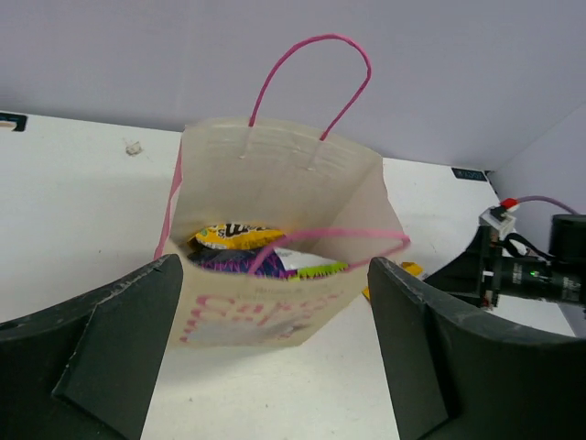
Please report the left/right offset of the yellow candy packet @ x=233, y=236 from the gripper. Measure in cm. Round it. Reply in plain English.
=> 6 cm to the left or so.
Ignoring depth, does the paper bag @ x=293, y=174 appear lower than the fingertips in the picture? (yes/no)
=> No.
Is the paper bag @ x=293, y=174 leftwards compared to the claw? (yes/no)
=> No
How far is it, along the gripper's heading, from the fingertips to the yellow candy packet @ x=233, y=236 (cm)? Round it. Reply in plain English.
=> Around 19 cm forward.
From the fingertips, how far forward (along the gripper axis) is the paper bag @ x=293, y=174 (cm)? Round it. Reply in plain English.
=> It's 21 cm.
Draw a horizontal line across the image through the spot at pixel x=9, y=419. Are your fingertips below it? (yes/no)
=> No.
